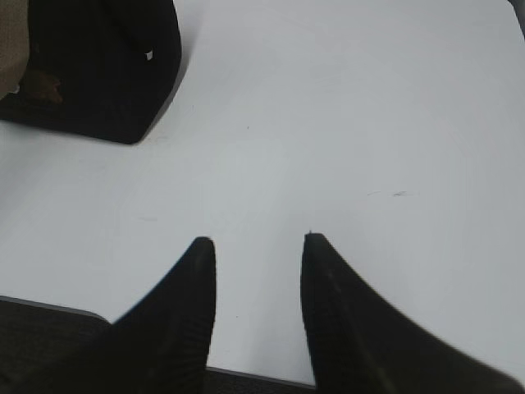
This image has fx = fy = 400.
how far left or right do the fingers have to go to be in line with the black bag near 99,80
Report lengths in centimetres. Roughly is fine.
left: 15
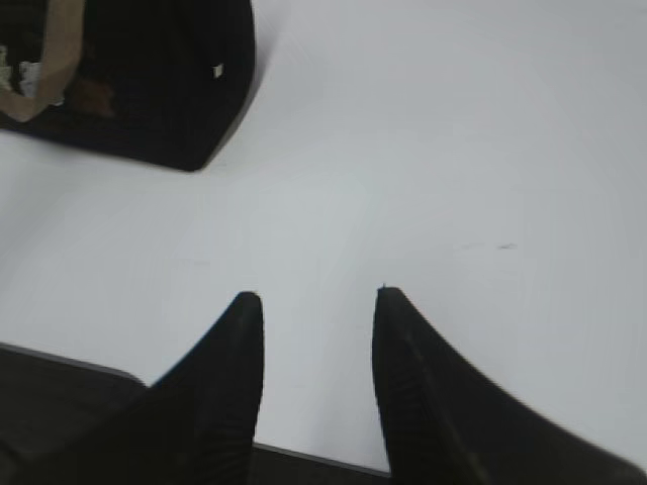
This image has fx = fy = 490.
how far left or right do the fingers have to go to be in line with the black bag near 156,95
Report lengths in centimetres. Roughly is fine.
left: 13
